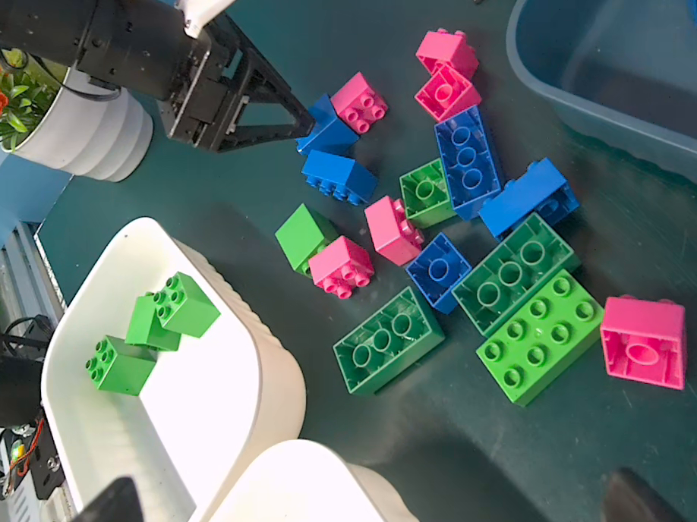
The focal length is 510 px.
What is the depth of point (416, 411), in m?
0.305
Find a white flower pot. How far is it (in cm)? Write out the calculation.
Position in the image: (93, 138)
Endpoints: (47, 113), (146, 150)
Apparent size = √((146 - 47)² + (150 - 113)²) = 106 px
True size ≈ 11.0 cm
Distance = focal length × true size / apparent size = 510 × 11.0 / 106 = 52.9 cm
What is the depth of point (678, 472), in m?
0.227
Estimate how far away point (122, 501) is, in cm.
8.9
